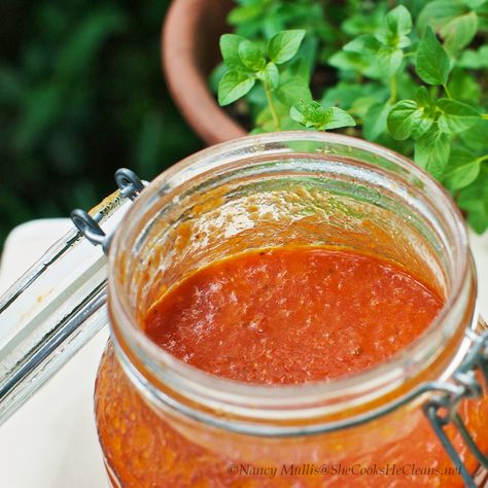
> Please tell me the depth of the jar mouth at 290,393 as seen from the camera. (Unit: meters)
around 0.404 m
> How wide is the jar mouth at 290,393 from the gripper's point of view? (Unit: meters)
around 0.100 m
> The jar mouth at 290,393 and the metal clamp at 92,222: distance? (Unit: meters)
around 0.102 m
